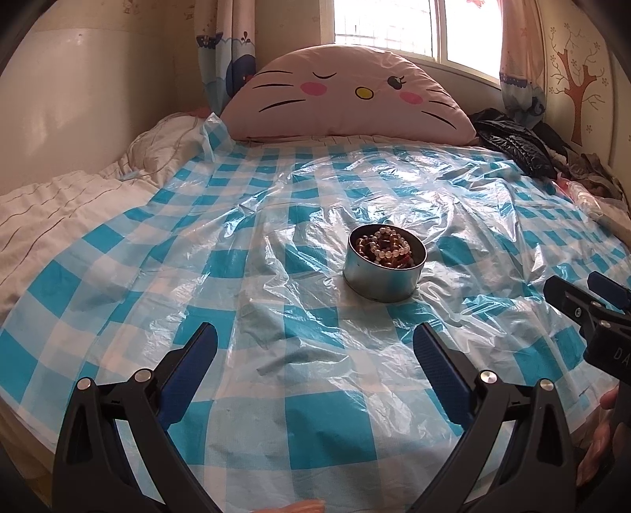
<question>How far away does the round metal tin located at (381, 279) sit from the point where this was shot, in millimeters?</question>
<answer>~252 mm</answer>
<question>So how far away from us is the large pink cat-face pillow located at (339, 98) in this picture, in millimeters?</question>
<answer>~783 mm</answer>
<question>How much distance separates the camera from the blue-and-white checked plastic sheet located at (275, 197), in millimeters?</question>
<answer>~475 mm</answer>
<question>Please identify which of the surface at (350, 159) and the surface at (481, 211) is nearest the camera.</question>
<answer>the surface at (481, 211)</answer>
